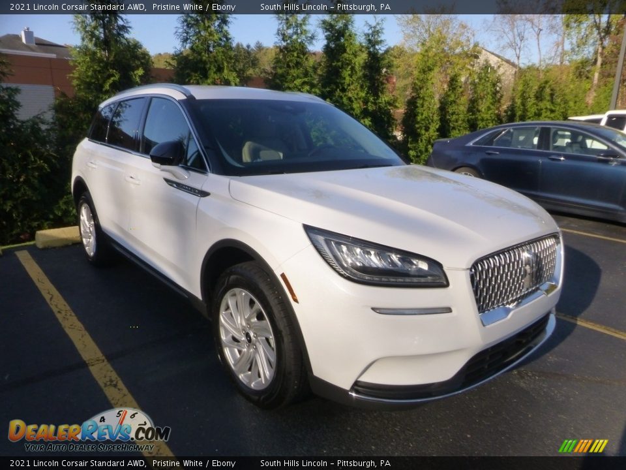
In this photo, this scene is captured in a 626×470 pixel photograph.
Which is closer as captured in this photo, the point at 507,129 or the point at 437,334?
the point at 437,334

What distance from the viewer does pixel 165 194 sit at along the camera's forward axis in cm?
338

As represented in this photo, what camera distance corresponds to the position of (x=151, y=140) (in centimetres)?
385

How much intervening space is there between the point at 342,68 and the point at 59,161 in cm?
617

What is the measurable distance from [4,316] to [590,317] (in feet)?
16.2

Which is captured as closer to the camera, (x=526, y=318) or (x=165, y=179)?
(x=526, y=318)

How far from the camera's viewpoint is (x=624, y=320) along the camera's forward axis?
13.2 ft

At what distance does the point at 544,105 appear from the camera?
16375 mm

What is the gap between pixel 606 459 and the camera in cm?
242

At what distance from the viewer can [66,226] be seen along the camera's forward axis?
717 cm

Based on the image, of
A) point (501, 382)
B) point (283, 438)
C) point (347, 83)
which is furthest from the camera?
point (347, 83)

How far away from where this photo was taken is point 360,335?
2084mm

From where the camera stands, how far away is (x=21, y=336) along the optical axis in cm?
365

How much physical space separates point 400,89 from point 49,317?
3609 cm

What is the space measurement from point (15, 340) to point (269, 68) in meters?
8.26

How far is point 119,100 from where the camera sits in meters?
4.74

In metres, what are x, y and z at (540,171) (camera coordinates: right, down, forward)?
(3.66, -1.02, 7.70)

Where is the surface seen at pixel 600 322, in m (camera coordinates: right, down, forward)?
(2.40, 0.73, 3.98)

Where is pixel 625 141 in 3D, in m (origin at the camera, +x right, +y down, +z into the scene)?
(4.65, -1.39, 7.12)

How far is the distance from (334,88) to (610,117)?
6.60 meters

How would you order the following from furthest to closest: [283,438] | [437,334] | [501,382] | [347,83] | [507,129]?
[347,83] → [507,129] → [501,382] → [283,438] → [437,334]

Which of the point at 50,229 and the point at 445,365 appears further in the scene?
the point at 50,229

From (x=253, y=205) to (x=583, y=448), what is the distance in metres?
2.16
